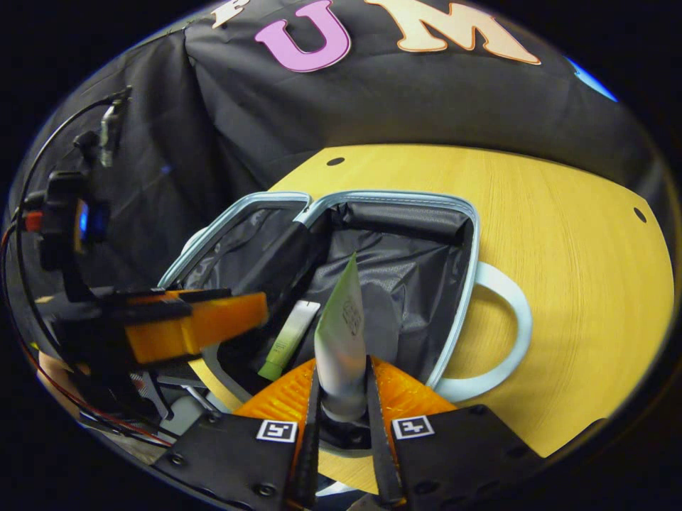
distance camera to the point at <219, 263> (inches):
12.8
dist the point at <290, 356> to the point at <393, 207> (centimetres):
23.1
